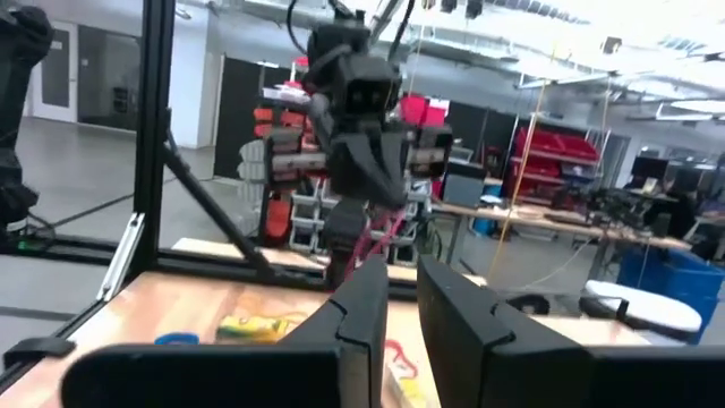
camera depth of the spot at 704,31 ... 3.51 metres
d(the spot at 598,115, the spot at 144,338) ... 5.40 metres
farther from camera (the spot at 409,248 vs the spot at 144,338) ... The spot at 409,248
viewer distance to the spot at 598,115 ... 4.59 metres
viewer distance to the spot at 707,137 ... 4.42 metres
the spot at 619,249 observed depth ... 2.80 metres
